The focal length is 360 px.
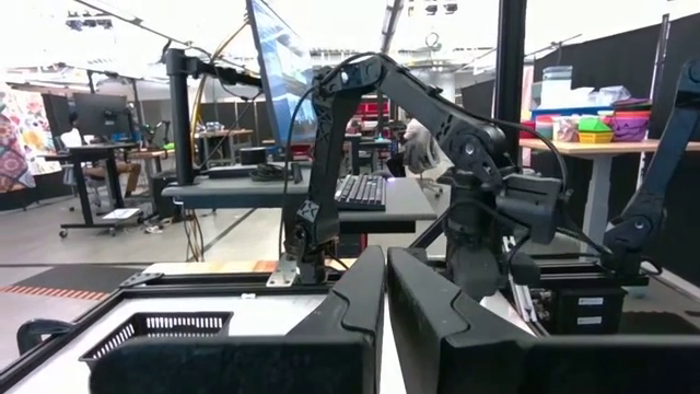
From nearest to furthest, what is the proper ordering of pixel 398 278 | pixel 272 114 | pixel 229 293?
pixel 398 278
pixel 229 293
pixel 272 114

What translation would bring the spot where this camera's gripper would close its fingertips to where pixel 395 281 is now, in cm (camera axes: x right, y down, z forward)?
(0.0, 0.1, -2.2)

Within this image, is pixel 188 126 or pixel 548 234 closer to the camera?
pixel 548 234

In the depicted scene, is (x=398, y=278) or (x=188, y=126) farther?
(x=188, y=126)

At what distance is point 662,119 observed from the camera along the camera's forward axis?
229.9 cm

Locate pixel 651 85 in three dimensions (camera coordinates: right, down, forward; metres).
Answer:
(2.021, -0.775, 2.375)

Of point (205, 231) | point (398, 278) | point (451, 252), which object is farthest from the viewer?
point (205, 231)

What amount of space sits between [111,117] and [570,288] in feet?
14.447

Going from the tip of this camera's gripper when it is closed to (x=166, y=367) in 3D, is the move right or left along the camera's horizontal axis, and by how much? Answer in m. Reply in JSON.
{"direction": "left", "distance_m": 0.029}

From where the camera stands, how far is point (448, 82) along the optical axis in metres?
5.126

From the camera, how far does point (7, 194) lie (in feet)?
15.098

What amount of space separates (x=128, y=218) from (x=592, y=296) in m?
4.289

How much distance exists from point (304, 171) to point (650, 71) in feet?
8.568

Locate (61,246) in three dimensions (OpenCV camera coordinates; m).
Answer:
(-2.848, 0.454, 3.424)

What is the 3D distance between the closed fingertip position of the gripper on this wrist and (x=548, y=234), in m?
0.363

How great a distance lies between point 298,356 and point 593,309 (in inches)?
31.54

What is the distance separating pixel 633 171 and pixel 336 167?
2.382m

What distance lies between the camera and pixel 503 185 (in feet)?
1.401

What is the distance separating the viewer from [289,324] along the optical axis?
581 mm

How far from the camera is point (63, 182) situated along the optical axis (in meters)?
5.179

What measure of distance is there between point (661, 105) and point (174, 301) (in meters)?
3.000

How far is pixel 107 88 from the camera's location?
481.6 centimetres

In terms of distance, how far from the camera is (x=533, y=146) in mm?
2212

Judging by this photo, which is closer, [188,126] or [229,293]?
[229,293]

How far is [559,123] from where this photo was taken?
7.098 feet

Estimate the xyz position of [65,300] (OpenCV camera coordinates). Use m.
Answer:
(-1.983, 0.689, 2.411)

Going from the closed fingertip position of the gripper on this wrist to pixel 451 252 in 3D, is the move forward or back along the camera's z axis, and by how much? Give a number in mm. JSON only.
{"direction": "forward", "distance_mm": 372}
